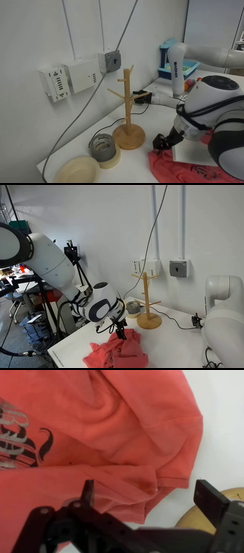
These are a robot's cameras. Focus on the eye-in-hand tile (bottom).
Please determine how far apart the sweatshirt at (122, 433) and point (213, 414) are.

approximately 0.108 metres

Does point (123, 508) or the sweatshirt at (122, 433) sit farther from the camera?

point (123, 508)

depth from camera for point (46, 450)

approximately 0.160 metres

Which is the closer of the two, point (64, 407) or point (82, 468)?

point (64, 407)

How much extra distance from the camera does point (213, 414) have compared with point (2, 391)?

approximately 0.084 metres

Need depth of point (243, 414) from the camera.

approximately 0.220 metres

